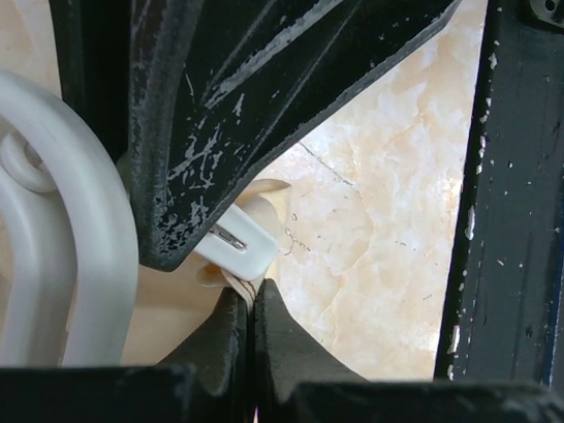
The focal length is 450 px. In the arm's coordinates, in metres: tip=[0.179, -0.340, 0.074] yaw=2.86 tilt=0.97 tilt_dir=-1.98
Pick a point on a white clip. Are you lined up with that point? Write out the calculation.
White clip: pixel (238, 245)
Where the gripper would land if it went straight down: (227, 284)
Offset right in the picture ~ -0.011 m (as if seen from straight overhead; perspective puts the point's pixel right of the landing spot)
Offset up in the picture ~ 0.013 m
Picture right, in the arm's axes = (cos(yaw), sin(yaw)) = (cos(2.86), sin(2.86)) = (-0.961, 0.278)
Picture up, in the arm's axes = (-sin(yaw), cos(yaw)) = (-0.278, -0.961)
Move = offset right * picture right + offset up * picture up = -0.011 * (-0.961, 0.278) + 0.013 * (-0.278, -0.961) = (0.007, -0.016) m
Goal = tip + move = (0.179, -0.340) + (0.007, -0.016) = (0.186, -0.356) m
Distance to move = sqrt(0.007**2 + (-0.016)**2) = 0.017 m
Lined up (within 0.02 m)? 0.017 < 0.02, so yes
